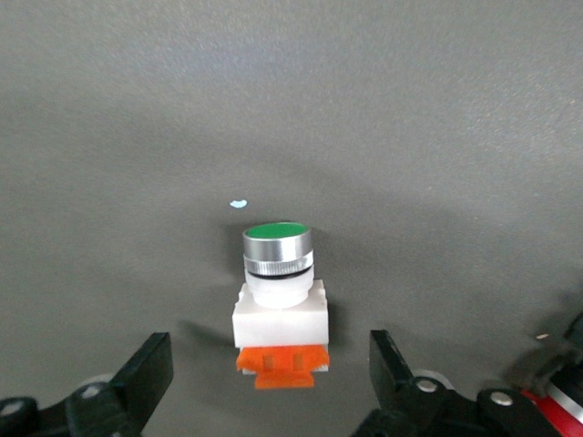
How much farther the point at (6,306) is than the point at (234,68) from the camera: 1.1in.
